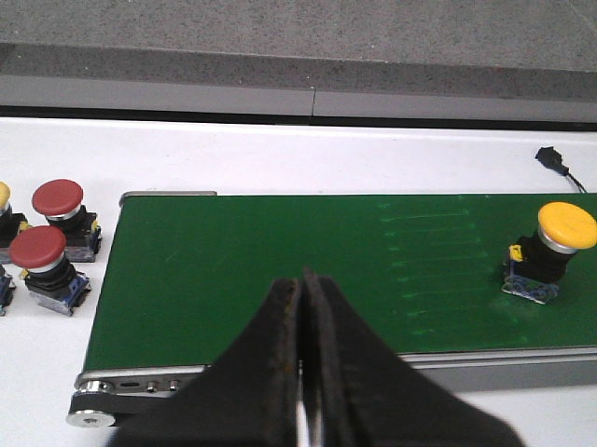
> Verify: pixel x=59, y=182 has smaller depth from the camera than pixel x=430, y=69.
Yes
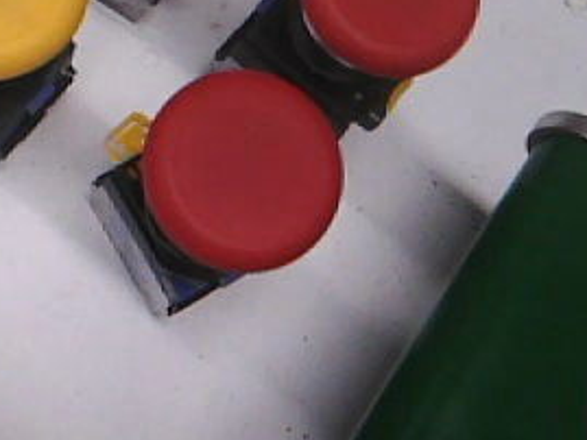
> Verify: pixel x=544, y=432 has smaller depth from the camera than pixel x=372, y=288.
Yes
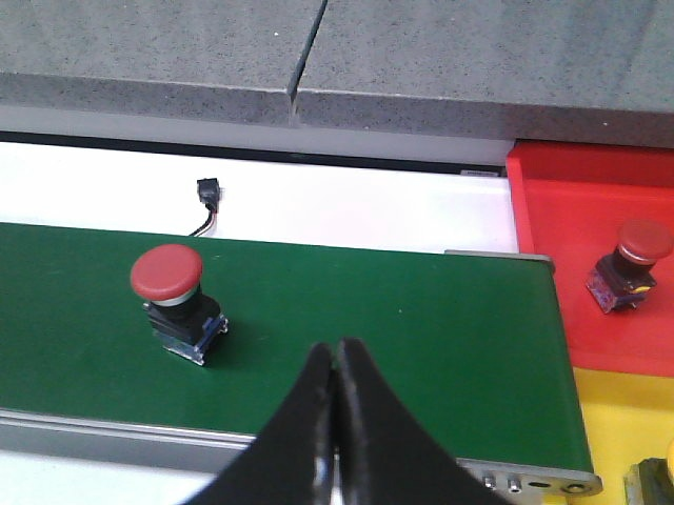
> Verify: pixel x=187, y=189 has smaller depth from the camera than pixel x=478, y=360.
No
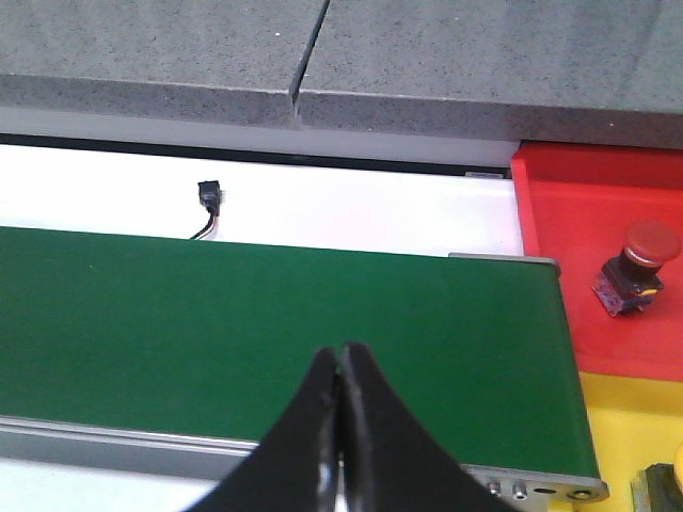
> Verify: pixel x=70, y=456 has smaller depth from the camera than pixel x=347, y=79.
Yes
